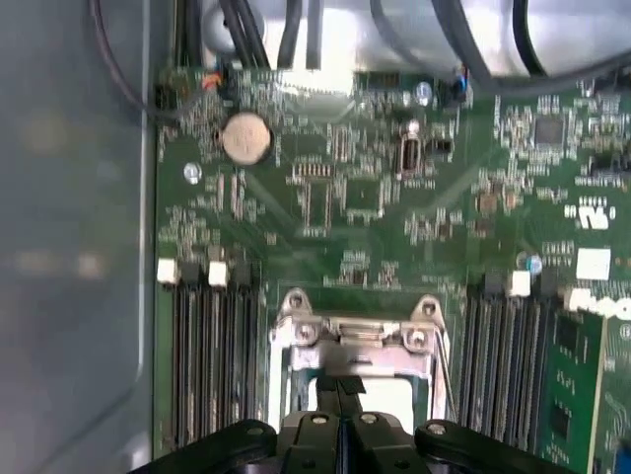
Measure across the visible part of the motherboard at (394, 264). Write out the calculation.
Real size ≈ 13.7 cm
Edge pixels: (389, 407), (401, 74)
Apparent size = √((401 - 389)² + (407 - 74)²) = 333 px
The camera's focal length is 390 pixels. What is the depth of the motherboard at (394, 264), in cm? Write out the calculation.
Depth = focal length × real size / apparent size = 390 × 13.7 / 333 = 16.0 cm
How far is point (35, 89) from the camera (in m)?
0.104
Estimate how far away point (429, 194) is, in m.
0.164
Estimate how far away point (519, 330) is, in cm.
16.2
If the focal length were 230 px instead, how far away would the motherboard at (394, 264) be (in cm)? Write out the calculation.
Depth = focal length × real size / apparent size = 230 × 13.7 / 333 = 9.5 cm
